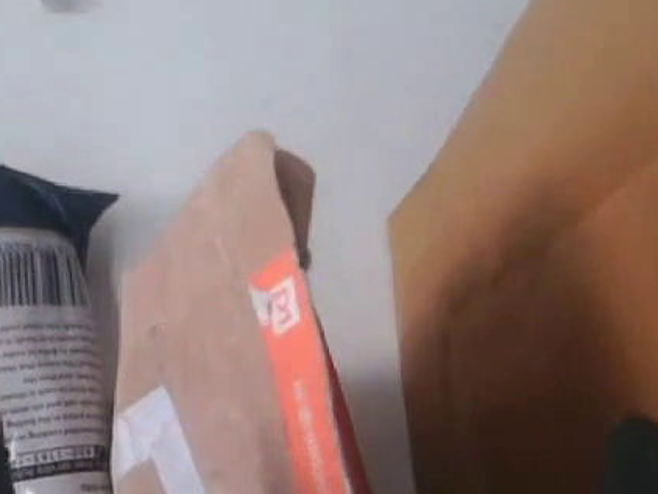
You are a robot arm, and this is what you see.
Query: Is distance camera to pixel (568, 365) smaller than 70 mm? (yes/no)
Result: No.
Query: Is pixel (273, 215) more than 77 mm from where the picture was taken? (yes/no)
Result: Yes.
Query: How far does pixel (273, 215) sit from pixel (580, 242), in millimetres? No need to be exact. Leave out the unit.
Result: 74
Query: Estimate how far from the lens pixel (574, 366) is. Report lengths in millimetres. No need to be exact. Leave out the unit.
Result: 172
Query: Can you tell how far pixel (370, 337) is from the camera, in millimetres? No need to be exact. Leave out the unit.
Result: 317
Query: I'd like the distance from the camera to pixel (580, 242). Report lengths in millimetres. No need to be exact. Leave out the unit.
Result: 169
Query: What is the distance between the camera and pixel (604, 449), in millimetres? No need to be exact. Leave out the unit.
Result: 161
